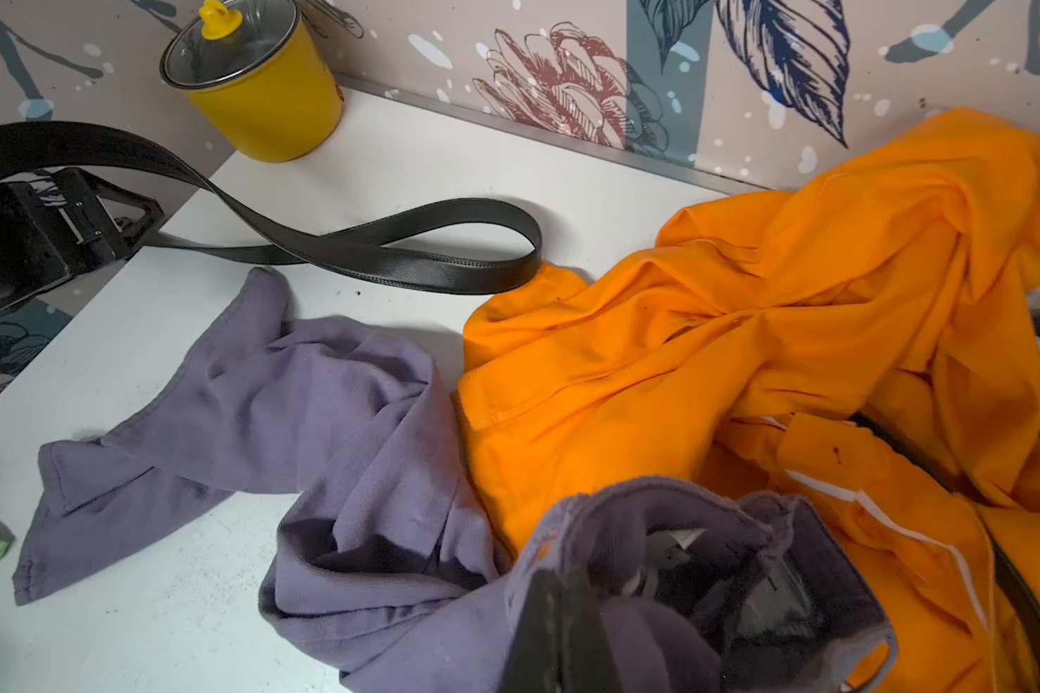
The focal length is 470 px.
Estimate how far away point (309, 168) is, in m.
0.622
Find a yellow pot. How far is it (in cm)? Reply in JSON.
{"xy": [246, 64], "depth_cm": 53.3}
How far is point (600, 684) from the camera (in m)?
0.066
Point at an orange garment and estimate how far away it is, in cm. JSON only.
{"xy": [826, 301], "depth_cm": 34.8}
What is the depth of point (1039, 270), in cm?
32.4
